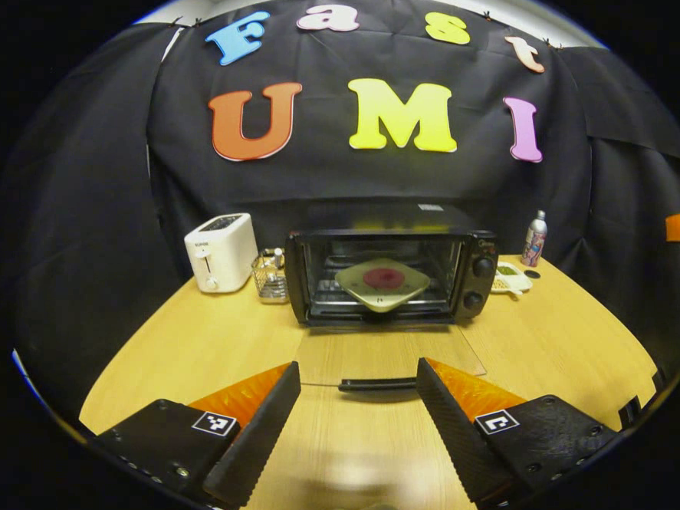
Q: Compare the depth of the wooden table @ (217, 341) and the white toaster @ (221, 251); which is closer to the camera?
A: The wooden table.
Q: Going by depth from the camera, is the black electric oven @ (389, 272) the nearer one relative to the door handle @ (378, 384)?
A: Nope.
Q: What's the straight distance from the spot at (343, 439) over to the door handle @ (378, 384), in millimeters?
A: About 92 millimeters.
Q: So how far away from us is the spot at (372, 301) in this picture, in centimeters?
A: About 36.2 centimeters.
